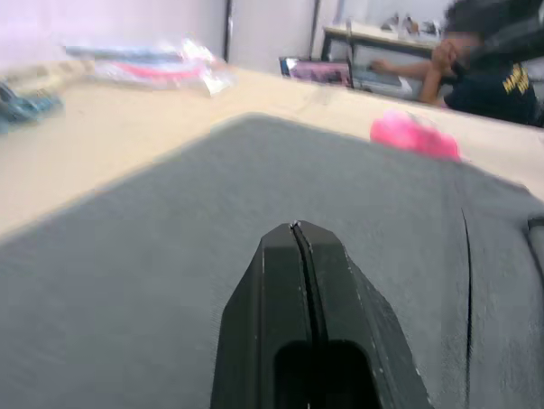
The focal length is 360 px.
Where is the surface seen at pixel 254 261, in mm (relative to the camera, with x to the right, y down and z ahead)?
(-4, 12, 76)

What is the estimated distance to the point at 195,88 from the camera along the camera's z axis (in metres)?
0.572

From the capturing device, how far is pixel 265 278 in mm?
68

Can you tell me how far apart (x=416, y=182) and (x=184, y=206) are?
0.562 ft

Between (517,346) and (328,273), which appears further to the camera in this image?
(517,346)

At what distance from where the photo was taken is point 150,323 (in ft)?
0.446

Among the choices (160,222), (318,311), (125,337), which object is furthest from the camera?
(160,222)

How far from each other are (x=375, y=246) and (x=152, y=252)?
4.56 inches

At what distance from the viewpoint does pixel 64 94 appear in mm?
478

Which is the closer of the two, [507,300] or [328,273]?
[328,273]

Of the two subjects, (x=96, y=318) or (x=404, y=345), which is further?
(x=96, y=318)

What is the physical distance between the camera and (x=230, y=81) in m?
0.600

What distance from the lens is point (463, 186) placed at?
271 mm

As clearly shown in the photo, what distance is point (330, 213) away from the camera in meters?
0.216

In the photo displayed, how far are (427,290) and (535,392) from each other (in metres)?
0.052

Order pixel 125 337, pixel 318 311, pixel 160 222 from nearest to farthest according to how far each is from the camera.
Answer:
pixel 318 311 < pixel 125 337 < pixel 160 222

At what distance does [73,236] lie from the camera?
18.3 centimetres

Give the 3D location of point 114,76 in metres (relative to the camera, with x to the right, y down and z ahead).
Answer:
(-0.247, -0.200, 0.545)

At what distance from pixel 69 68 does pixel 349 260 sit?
0.556m

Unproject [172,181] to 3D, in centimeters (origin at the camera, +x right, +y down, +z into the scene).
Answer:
(-6.8, -1.5, 24.0)

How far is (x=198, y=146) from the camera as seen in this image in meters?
0.298

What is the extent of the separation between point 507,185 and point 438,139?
168 mm

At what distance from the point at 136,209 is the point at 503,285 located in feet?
0.648
